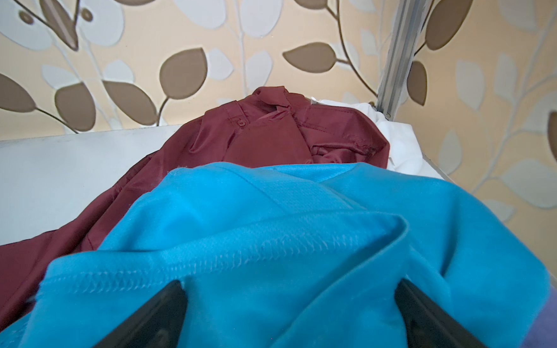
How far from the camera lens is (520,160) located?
247mm

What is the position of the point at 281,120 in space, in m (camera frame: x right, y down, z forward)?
(0.006, -0.067, 0.281)

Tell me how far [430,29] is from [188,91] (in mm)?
467

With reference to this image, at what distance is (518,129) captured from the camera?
0.805ft

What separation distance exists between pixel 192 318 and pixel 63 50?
0.52m

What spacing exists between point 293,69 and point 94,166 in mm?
388

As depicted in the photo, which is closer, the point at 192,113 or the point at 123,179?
the point at 123,179

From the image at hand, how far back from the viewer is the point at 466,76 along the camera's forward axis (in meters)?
0.30

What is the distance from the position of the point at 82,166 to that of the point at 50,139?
0.15 m

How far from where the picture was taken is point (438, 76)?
35.5 cm

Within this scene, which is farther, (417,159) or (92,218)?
(417,159)

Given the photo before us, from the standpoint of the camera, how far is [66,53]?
15.35 inches

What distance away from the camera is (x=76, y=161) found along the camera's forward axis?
1.216ft

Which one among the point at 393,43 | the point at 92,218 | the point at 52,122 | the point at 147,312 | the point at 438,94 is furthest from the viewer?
the point at 52,122

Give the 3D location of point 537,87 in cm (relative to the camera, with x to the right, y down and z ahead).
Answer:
(29.1, -9.2, 22.3)

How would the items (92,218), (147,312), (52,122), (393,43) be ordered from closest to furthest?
(147,312)
(92,218)
(393,43)
(52,122)

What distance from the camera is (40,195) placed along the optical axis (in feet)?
1.03

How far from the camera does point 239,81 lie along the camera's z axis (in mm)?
440

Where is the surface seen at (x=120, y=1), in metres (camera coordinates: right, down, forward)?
(-0.255, -0.261, 0.353)

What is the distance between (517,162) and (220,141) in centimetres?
39.2

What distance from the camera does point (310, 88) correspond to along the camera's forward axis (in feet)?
1.50

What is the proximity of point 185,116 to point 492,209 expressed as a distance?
56.2 cm

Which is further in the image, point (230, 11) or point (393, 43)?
point (393, 43)
